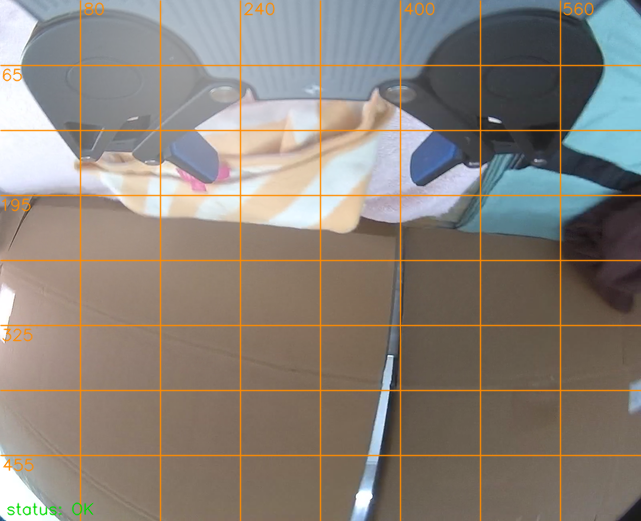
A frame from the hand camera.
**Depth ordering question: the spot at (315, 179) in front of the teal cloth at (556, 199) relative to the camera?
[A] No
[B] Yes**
B

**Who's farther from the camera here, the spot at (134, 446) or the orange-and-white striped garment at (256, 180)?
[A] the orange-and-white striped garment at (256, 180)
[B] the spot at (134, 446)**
B

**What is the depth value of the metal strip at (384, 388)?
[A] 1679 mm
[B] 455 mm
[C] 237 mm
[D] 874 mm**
C

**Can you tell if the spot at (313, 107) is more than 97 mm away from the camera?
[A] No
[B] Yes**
B

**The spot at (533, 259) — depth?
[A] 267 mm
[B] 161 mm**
A

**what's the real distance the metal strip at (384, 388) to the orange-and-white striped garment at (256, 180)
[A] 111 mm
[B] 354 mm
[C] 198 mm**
C

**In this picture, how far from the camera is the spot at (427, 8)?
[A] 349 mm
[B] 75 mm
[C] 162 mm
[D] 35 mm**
D

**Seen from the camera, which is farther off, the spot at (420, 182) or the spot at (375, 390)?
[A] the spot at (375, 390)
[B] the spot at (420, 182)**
A

